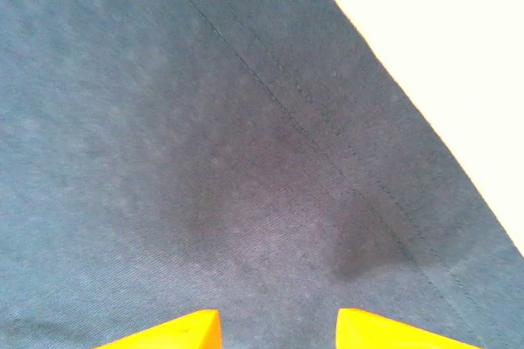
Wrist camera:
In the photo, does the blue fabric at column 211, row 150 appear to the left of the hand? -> yes
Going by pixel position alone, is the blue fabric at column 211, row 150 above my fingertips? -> Yes.
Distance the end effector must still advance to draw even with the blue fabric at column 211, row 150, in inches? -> 1.0 in from the fingertips.
